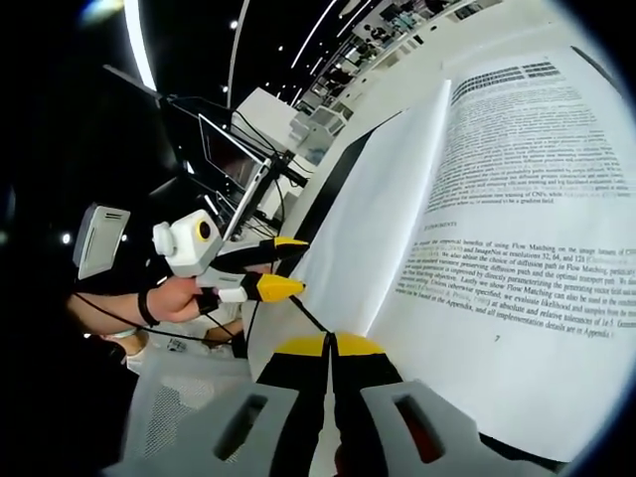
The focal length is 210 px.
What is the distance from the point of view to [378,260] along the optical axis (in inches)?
5.49

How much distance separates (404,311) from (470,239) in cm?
4.9

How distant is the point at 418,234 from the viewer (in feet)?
0.384

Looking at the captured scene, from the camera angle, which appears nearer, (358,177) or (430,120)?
(430,120)

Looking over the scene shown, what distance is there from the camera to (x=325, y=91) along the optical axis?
13.544ft

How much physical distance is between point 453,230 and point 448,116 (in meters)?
0.125

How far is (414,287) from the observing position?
100 mm

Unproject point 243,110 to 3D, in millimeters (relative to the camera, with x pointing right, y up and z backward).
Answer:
(-1794, 2878, -3649)

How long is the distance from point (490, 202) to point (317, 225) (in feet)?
0.830

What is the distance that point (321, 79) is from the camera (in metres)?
3.996

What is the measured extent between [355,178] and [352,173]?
2.9cm

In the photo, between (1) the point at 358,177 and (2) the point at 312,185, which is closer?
(1) the point at 358,177

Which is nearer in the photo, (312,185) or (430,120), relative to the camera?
(430,120)

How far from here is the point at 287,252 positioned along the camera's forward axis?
0.939ft

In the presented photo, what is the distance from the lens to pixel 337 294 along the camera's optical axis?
162 mm

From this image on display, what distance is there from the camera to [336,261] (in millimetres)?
193

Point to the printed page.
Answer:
(507, 199)

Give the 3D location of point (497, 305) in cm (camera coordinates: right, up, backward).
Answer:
(6.5, -2.4, -5.7)
